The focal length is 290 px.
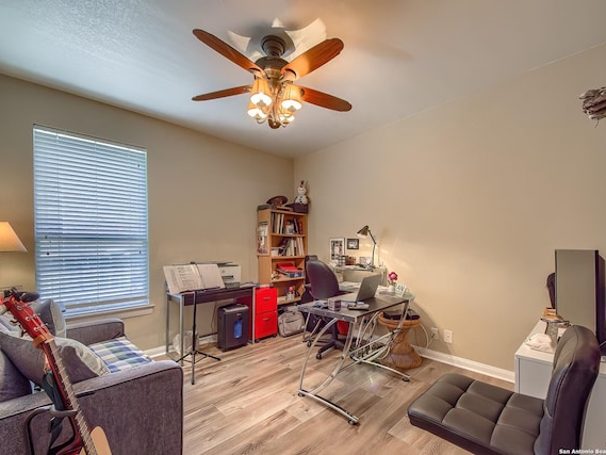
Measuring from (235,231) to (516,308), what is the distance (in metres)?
3.17

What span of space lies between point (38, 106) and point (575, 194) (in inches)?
176

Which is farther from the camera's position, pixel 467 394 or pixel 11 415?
pixel 467 394

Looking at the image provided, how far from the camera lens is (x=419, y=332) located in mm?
3063

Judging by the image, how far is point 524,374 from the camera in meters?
1.47

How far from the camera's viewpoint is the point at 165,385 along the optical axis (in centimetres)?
140

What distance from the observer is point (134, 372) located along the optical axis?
137 cm

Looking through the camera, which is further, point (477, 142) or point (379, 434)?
point (477, 142)

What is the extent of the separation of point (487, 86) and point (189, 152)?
319cm

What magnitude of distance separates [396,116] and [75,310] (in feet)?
12.4

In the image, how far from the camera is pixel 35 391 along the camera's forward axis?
1335mm

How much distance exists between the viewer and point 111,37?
194cm

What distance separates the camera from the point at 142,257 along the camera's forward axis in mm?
3143

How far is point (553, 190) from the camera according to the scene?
2237mm

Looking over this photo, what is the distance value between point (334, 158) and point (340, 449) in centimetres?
324

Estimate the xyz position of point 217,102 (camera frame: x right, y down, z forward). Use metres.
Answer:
(-0.82, -1.21, 2.82)

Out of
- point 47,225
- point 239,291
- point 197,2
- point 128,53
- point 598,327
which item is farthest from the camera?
point 239,291

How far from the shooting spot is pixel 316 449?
1.72 metres

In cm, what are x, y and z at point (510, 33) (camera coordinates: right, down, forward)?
(139, -129, 188)

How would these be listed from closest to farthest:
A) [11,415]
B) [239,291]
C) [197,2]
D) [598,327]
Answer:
[11,415] < [598,327] < [197,2] < [239,291]

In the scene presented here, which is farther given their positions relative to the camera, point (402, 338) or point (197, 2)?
point (402, 338)

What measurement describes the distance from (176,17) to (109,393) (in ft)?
6.74

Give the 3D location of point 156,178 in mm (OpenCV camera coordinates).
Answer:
(-1618, -540, 3218)
